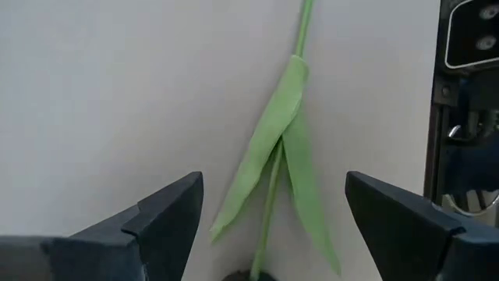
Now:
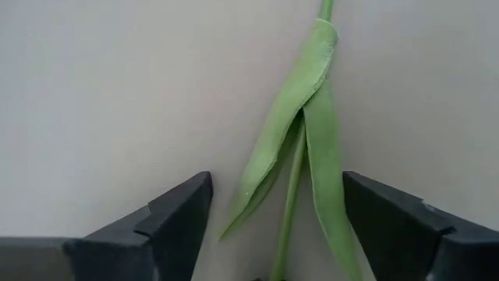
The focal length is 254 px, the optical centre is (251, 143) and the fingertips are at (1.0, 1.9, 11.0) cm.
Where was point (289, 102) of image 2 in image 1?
[270, 133]
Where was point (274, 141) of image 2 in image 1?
[258, 163]
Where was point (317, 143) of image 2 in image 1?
[295, 163]
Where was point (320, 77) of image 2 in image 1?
[295, 107]
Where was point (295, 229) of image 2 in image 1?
[272, 230]
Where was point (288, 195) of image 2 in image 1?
[268, 200]
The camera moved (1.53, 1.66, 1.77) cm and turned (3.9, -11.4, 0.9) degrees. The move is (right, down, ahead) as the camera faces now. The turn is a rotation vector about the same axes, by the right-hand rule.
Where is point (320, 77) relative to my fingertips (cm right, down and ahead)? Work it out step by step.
Match in image 1: (295, 107)
Lens distortion: small
Without the rotation = (295, 107) rotated by (-3.9, 11.4, -0.9) degrees = (349, 122)
Parallax in y = 122 − 77 = 45 px
Pixels from centre = 122 − 143 = -21 px
Depth = (focal length × move down − pixels from centre × move ahead) ÷ parallax = (254 × 1.66 − (-21) × 1.77) ÷ 45 = (421.64 − (-37.17)) ÷ 45 = 458.81 ÷ 45 = 10.2 cm
Right of the camera = (x − centre x) × depth ÷ focal length = (320 − 251) × 10.2 ÷ 254 = 2.8 cm
Down from the camera = (y − centre y) × depth ÷ focal length = (77 − 143) × 10.2 ÷ 254 = -2.7 cm
From the fingertips = (right, down, depth) − fingertips = (2.8, -2.7, 10.2) − (1.0, 1.9, 11.0) = (1.8, -4.6, -0.8) cm
Between the fingers? no
